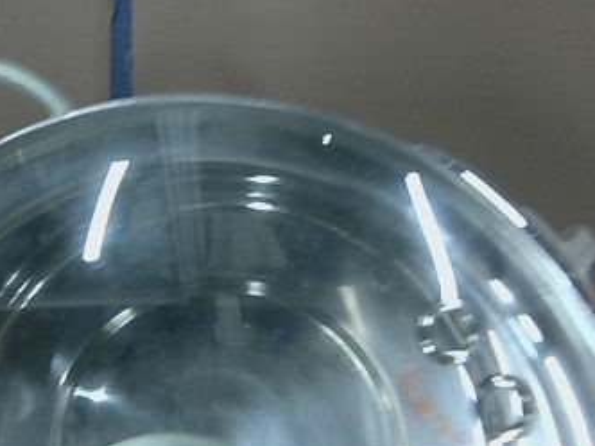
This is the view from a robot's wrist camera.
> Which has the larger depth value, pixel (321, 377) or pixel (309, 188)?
pixel (321, 377)
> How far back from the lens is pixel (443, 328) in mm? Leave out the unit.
261
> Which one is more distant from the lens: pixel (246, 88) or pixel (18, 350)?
pixel (246, 88)
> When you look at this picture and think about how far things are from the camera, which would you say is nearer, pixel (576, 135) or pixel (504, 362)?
pixel (504, 362)
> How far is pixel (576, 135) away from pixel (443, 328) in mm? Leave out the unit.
140
